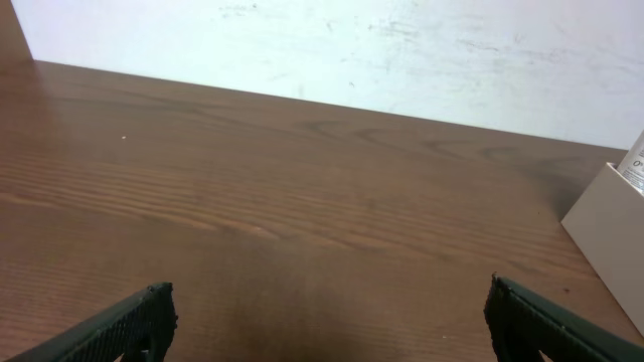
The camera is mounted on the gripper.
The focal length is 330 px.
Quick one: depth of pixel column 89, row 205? 322 millimeters
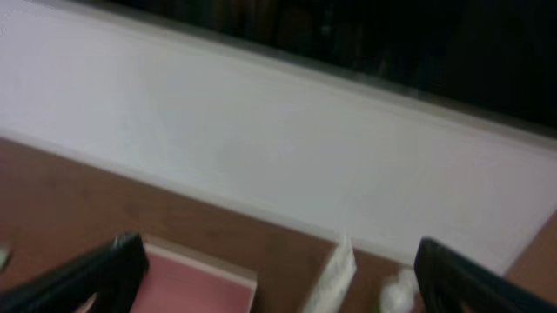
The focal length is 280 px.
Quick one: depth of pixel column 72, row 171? 672 millimeters
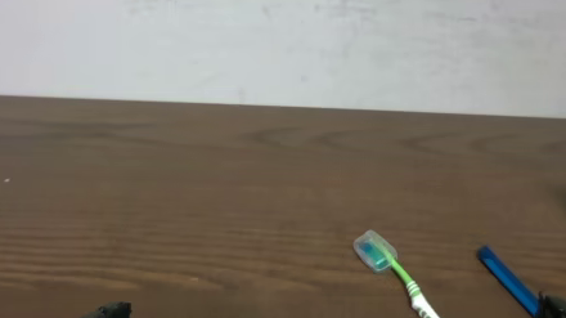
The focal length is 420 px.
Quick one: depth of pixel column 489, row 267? 328 millimeters
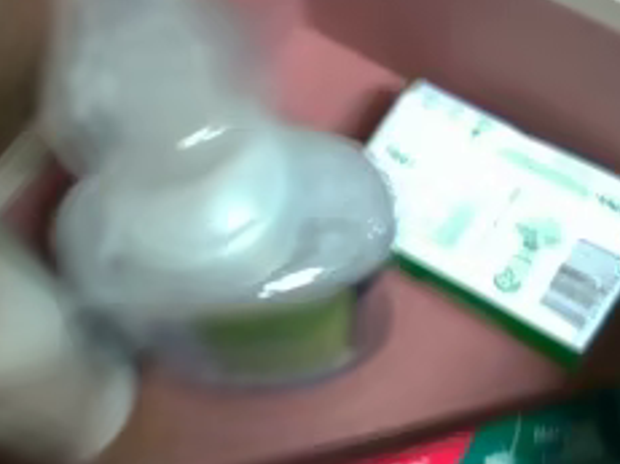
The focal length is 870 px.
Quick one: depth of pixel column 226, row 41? 152 millimeters
